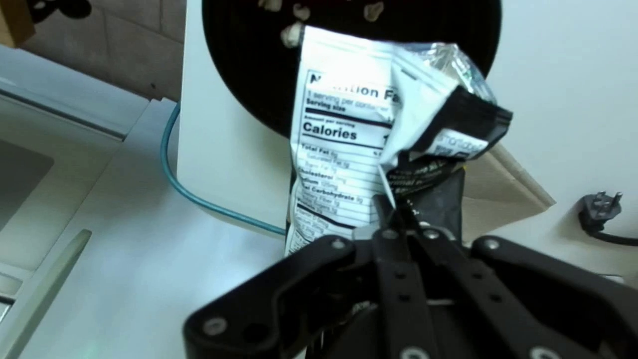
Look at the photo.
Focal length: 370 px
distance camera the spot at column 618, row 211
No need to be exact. Close to 0.35 m.
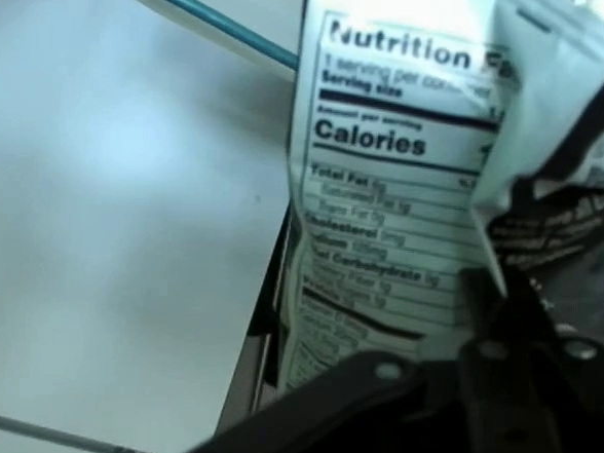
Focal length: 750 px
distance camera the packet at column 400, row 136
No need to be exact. Close to 0.15 m.
